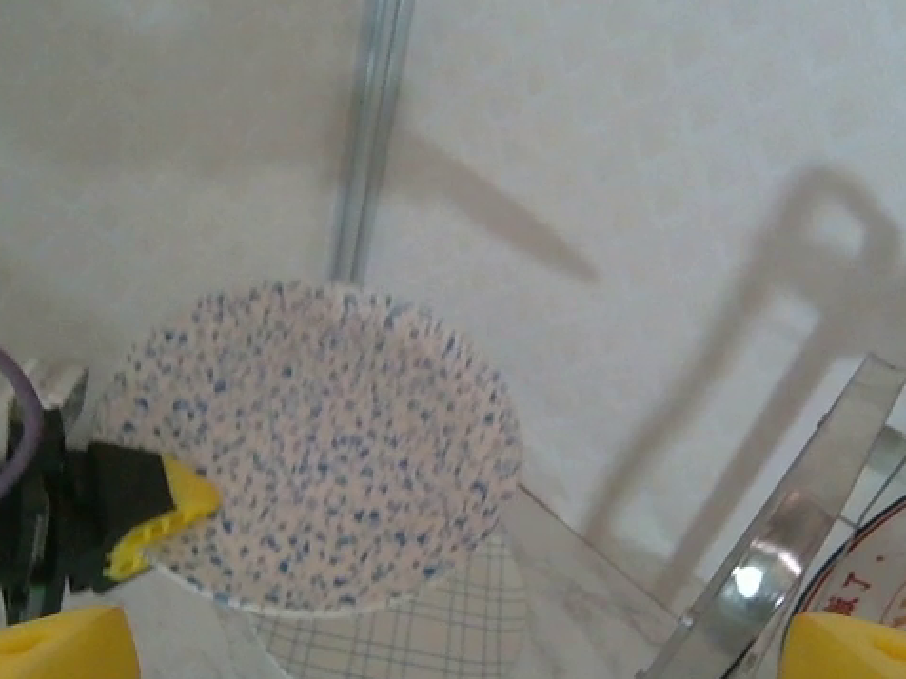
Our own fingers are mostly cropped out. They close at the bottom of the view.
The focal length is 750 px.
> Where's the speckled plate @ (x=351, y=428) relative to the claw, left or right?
The speckled plate @ (x=351, y=428)? left.
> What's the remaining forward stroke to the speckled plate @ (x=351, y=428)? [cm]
Looks like 33.6 cm.
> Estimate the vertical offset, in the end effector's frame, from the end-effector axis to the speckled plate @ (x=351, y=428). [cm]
It's 16.2 cm down.
